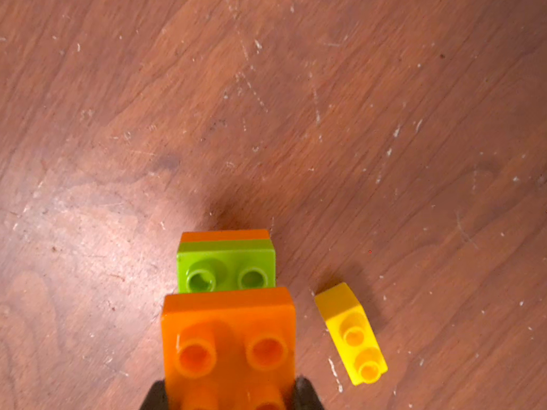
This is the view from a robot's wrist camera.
Someone behind the camera has a finger on the orange lego brick near (x=229, y=332). Should I tell them to slide it left or right to reach the yellow brick near (x=339, y=306)?
A) right B) left
A
Would 'it's to the left of the yellow brick near (x=339, y=306)' be a correct hint for locating the orange lego brick near (x=229, y=332) in this photo?
A) yes B) no
A
